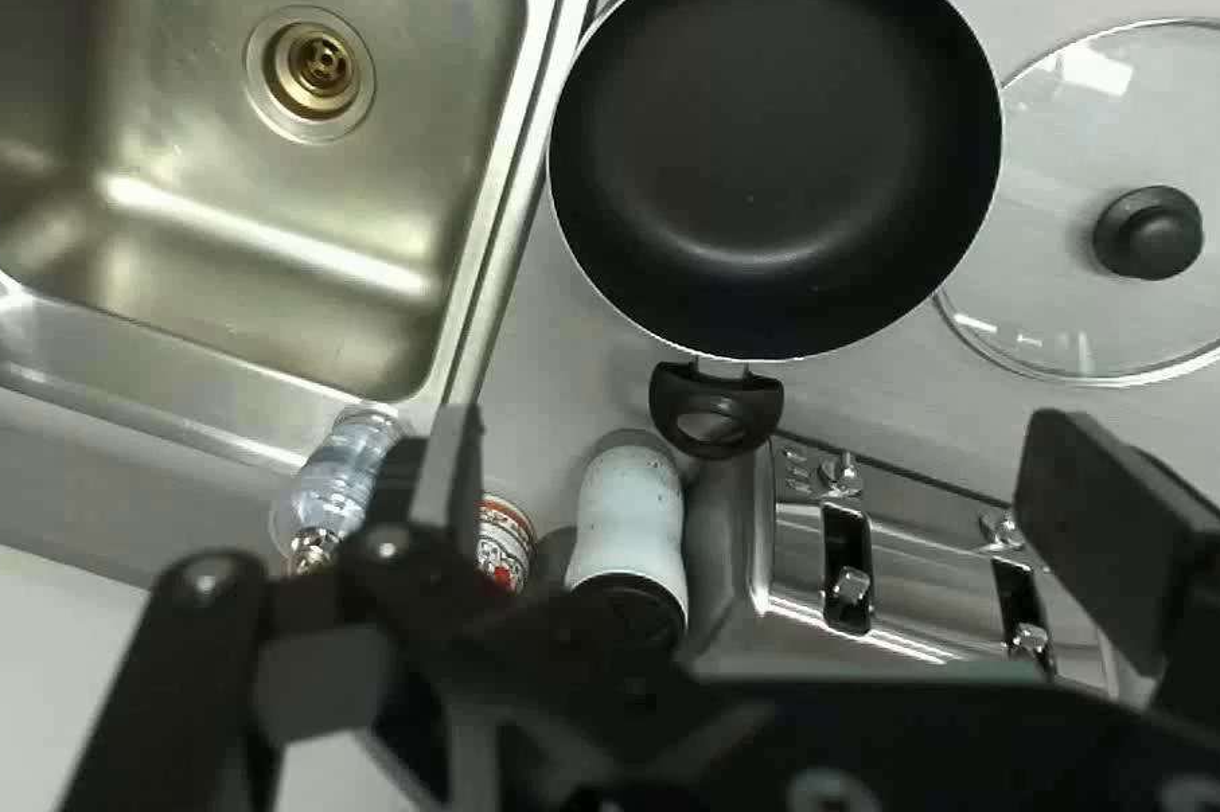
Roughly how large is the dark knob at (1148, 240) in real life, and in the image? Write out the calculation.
Real size ≈ 5.7 cm
Opposite edges: (1148, 187), (1148, 280)
Size in the image = 280 - 187 = 93 px
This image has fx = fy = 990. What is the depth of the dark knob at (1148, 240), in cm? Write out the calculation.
Distance from the camera = focal length * real size / size in the image = 990 * 5.7 / 93 = 60.7 cm
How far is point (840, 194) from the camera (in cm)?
65.8
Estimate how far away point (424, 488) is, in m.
0.13
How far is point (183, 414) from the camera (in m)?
0.84
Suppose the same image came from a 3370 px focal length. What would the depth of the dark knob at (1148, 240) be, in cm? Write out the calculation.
Distance from the camera = focal length * real size / size in the image = 3370 * 5.7 / 93 = 206.5 cm
